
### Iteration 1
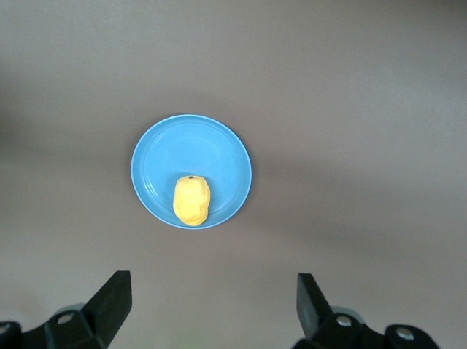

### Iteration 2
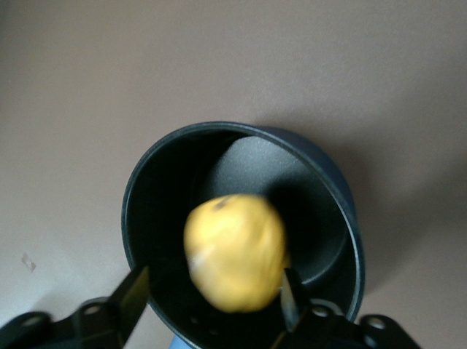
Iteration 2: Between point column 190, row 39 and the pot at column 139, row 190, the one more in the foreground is the pot at column 139, row 190.
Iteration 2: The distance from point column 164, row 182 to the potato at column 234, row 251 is 3.6 in.
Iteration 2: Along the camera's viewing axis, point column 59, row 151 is 14.7 in out.
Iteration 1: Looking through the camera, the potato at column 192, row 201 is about 17.7 in away.
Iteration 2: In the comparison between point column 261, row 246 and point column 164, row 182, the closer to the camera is point column 261, row 246.
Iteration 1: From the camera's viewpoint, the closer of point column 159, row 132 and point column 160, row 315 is point column 159, row 132.
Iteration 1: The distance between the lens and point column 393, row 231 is 20.4 in.
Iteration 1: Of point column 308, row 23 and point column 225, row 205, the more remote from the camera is point column 225, row 205.
